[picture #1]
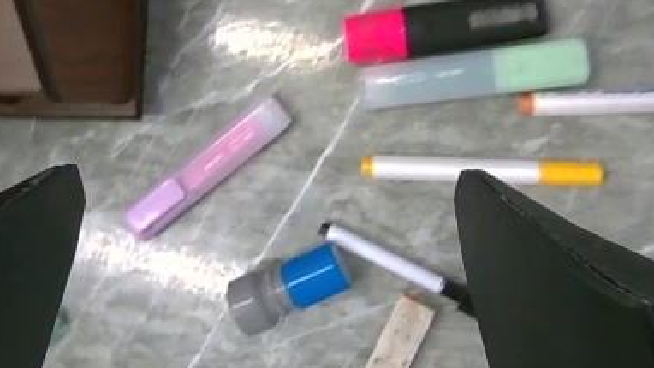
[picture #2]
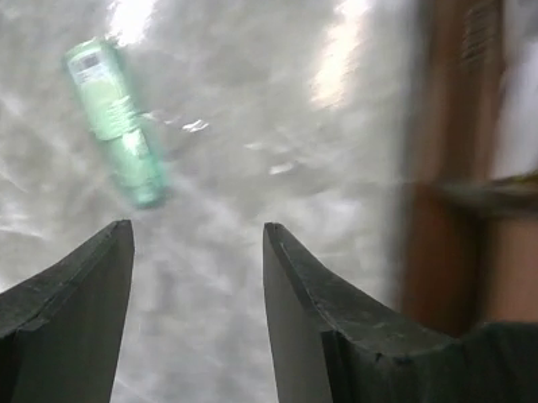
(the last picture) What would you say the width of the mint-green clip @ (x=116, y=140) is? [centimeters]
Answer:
2.7 centimetres
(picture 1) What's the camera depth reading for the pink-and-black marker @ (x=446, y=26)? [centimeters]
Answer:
35.3 centimetres
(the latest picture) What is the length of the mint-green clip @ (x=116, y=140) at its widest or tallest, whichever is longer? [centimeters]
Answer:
8.6 centimetres
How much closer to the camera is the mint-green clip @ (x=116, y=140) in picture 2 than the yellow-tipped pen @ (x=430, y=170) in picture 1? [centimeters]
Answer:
9.9 centimetres
